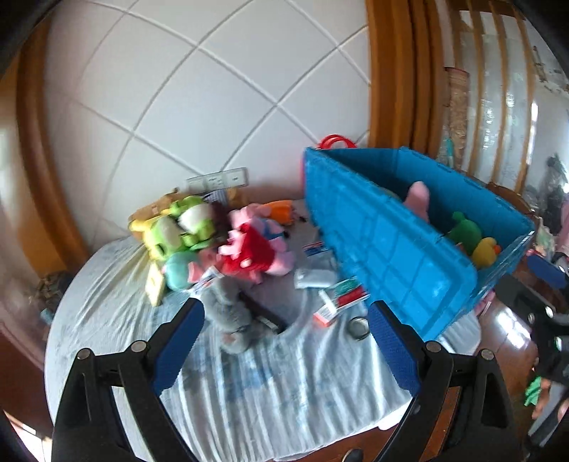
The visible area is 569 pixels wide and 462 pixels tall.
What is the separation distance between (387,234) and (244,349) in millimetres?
369

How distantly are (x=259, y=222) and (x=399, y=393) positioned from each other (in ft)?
1.837

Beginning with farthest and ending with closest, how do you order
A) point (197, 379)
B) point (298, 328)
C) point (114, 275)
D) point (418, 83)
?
point (418, 83)
point (114, 275)
point (298, 328)
point (197, 379)

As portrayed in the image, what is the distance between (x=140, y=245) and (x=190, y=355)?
575mm

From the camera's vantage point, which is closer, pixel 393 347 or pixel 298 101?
pixel 393 347

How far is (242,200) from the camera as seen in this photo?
83.2cm

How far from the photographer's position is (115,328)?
0.453 m

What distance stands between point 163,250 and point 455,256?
648mm

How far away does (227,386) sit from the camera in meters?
0.366

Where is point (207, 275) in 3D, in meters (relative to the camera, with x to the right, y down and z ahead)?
(-0.200, 0.090, 0.538)

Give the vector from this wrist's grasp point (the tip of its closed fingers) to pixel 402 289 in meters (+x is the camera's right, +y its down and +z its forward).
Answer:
(0.189, 0.044, 0.177)

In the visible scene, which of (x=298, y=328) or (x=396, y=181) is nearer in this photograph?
(x=298, y=328)

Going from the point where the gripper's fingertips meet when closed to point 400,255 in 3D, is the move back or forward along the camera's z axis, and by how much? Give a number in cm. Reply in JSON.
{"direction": "forward", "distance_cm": 17.2}

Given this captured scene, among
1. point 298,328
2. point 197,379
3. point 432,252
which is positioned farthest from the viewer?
point 298,328

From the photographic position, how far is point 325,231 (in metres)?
0.580

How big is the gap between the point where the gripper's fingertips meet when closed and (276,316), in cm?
38.3

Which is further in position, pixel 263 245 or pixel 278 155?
pixel 278 155

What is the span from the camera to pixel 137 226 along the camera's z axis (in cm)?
64.1

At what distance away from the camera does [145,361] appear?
6.2cm

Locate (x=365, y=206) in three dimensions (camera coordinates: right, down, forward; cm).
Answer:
(14.5, -6.1, 37.2)

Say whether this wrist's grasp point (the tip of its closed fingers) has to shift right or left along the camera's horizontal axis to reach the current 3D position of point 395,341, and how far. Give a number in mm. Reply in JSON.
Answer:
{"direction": "right", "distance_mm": 48}

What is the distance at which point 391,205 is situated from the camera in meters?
0.319

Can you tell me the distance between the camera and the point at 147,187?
0.782 metres

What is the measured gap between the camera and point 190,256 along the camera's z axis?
0.550 metres

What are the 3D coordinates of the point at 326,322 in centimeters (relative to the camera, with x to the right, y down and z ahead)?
(9.6, 18.5, 46.9)

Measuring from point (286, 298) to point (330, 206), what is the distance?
25.7 centimetres

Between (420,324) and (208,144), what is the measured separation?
0.891m
